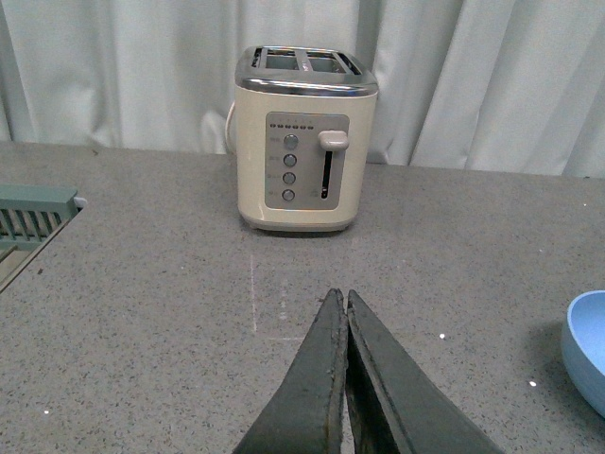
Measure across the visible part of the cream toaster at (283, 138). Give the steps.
True span ≈ 14.3 cm
Opposite edges: (236, 137), (368, 141)
Span in pixels = √((368 - 236)² + (141 - 137)²) = 132 px
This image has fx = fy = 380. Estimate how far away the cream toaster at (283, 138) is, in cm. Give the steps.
Depth = focal length × true span / span in pixels = 380 × 14.3 / 132 = 41.2 cm
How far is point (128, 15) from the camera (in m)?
0.56
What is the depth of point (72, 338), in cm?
32.4
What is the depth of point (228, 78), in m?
0.62
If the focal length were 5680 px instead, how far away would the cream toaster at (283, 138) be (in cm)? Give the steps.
Depth = focal length × true span / span in pixels = 5680 × 14.3 / 132 = 615.3 cm
